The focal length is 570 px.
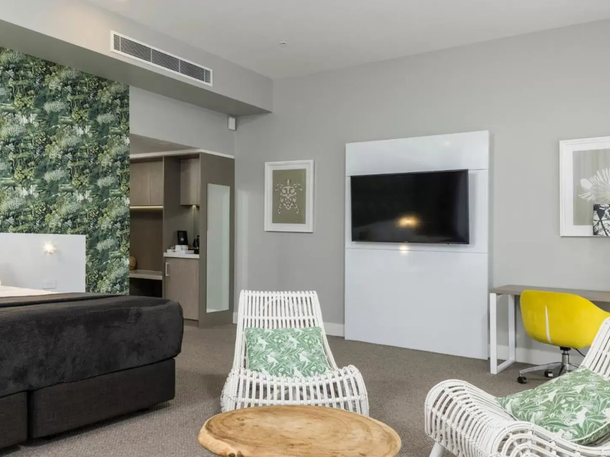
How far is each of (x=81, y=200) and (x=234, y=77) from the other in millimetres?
2033

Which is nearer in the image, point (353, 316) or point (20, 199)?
point (20, 199)

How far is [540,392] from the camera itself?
7.72ft

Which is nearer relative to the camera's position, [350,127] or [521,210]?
[521,210]

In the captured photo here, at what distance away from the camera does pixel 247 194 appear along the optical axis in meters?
6.86

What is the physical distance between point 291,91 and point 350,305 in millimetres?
2524

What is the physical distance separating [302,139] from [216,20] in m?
1.92

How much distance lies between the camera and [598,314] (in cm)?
391

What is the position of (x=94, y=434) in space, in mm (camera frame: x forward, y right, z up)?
(3083, -1125, -1105)

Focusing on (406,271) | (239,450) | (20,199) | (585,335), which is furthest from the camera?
(406,271)

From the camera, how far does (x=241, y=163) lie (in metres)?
6.93

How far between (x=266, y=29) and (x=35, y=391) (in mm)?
3510

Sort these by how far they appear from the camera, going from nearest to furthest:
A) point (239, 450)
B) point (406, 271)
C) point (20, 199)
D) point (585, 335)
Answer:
point (239, 450) < point (585, 335) < point (20, 199) < point (406, 271)

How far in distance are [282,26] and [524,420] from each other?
151 inches

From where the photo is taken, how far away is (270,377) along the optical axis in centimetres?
307

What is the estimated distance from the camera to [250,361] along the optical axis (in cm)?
331

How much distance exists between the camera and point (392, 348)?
5.54m

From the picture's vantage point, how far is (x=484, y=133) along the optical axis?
202 inches

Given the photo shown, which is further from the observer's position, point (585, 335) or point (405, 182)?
point (405, 182)

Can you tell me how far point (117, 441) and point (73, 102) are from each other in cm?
324

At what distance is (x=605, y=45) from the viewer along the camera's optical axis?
15.5ft

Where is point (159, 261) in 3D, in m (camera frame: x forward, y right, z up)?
(7.80, -1.98, -0.44)

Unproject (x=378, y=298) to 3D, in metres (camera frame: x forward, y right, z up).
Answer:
(5.73, 0.73, -0.70)
